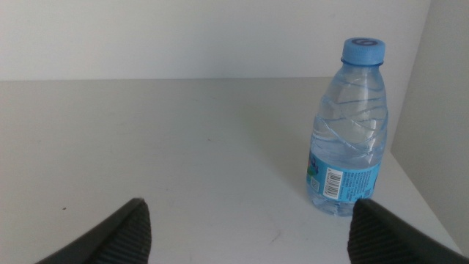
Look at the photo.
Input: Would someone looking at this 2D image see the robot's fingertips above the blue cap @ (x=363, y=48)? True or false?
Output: false
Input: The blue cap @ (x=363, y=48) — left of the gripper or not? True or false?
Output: false
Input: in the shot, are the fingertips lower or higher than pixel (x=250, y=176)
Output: lower
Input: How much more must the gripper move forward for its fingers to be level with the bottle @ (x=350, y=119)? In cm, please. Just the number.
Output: 15.8
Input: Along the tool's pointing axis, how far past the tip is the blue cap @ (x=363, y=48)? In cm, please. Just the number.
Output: 15.3
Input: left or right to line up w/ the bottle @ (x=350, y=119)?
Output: right
